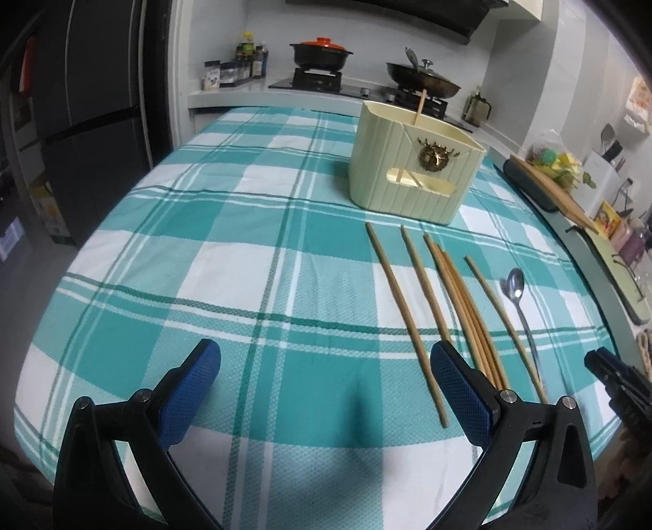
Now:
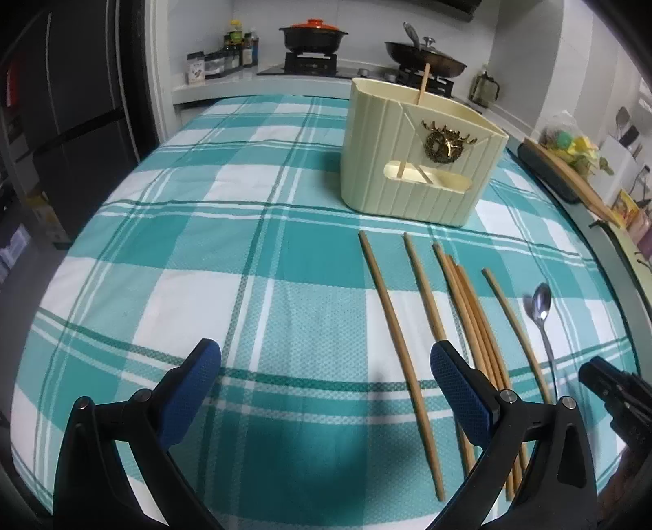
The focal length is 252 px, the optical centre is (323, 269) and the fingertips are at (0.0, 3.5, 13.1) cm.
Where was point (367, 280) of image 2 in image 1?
[373, 257]
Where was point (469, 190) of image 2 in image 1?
[453, 194]
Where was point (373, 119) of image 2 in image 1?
[381, 136]
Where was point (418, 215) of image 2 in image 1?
[412, 213]
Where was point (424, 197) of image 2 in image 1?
[417, 199]
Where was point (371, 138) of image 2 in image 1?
[378, 151]
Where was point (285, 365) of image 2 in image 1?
[313, 312]
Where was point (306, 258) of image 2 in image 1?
[326, 239]
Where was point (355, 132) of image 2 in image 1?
[365, 145]
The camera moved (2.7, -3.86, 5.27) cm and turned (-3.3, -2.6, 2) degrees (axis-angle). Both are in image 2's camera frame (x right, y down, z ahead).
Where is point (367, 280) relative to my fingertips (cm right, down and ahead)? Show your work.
Same point in image 1: (373, 257)
Lens distortion: small
Corrected for the turn = (373, 257) rotated by (3.3, 2.6, -2) degrees = (385, 240)
Disparity in y = 240 − 280 = -40 px
Pixels from centre = 240 − 269 = -29 px
Depth = (focal length × move down − pixels from centre × move ahead) ÷ disparity = (252 × (-3.86) − (-29) × 5.27) ÷ (-40) = (-972.72 − (-152.83)) ÷ (-40) = -819.89 ÷ (-40) = 20.5 cm
Right of the camera = (x − centre x) × depth ÷ focal length = (367 − 323) × 20.5 ÷ 252 = 3.6 cm
Down from the camera = (y − centre y) × depth ÷ focal length = (280 − 269) × 20.5 ÷ 252 = 0.9 cm
Offset = (right, down, depth) − fingertips = (3.6, 0.9, 20.5) − (0.0, 3.5, 13.1) = (3.6, -2.6, 7.4) cm
Between the fingers? no
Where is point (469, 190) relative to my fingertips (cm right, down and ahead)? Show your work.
Same point in image 1: (453, 194)
Lens distortion: too large to triangulate
Estimated depth ≈ 22.1 cm
Right of the camera ≈ 15.1 cm
Down from the camera ≈ -8.2 cm
Offset = (right, down, depth) − fingertips = (15.1, -8.2, 22.1) − (0.0, 3.5, 13.1) = (15.1, -11.7, 9.0) cm
Between the fingers? no
